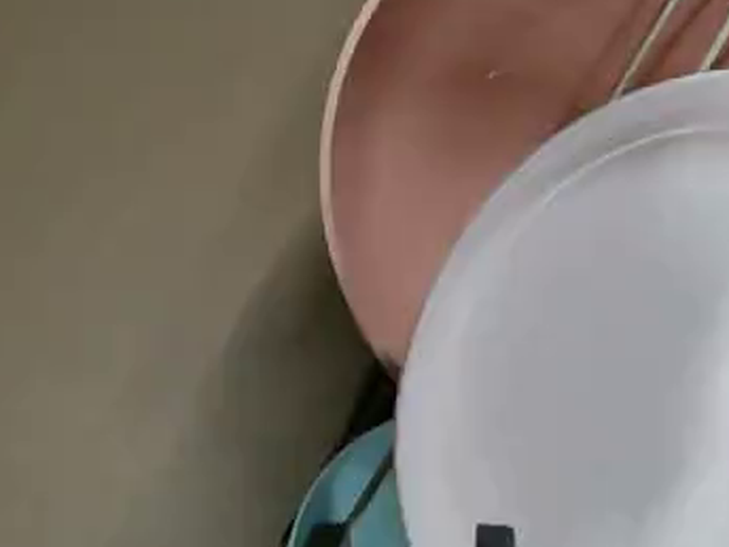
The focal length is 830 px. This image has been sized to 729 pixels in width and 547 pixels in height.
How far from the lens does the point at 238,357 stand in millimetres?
390

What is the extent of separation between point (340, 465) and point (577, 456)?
21.7 cm

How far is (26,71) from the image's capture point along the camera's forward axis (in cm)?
39.4

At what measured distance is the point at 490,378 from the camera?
0.478ft

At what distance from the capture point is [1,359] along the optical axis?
391 mm

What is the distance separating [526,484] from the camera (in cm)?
14.8

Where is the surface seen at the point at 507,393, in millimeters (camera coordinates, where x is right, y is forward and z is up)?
(26, 146, -22)

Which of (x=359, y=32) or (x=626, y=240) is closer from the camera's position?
(x=626, y=240)

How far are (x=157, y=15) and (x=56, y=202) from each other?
97 millimetres

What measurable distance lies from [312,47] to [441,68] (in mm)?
87

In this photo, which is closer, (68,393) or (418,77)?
(418,77)

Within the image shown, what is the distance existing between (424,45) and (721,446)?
206 mm

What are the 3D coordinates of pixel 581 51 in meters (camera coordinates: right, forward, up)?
(0.090, 0.337, 0.092)

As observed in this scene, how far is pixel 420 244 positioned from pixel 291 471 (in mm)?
125

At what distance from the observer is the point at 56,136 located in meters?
0.393

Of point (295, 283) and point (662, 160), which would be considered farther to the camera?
point (295, 283)

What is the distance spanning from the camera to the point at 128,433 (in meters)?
0.389

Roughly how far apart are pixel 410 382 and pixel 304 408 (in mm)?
253

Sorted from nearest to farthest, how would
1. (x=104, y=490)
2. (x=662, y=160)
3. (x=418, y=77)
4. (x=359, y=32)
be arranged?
(x=662, y=160), (x=359, y=32), (x=418, y=77), (x=104, y=490)

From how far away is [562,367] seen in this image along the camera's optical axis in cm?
14.6

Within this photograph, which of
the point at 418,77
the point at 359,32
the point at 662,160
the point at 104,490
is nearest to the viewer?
the point at 662,160

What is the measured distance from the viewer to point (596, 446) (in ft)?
0.486

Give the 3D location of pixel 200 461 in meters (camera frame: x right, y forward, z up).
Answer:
(-0.075, 0.389, -0.087)
